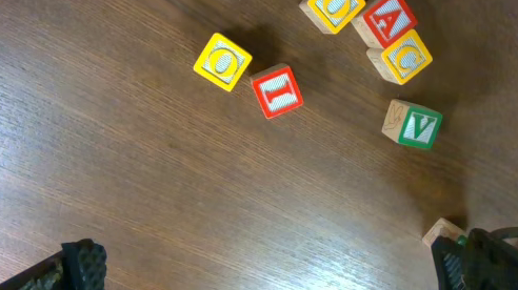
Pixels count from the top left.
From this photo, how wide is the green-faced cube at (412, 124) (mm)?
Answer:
39 mm
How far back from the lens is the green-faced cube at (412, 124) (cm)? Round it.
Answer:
26 cm
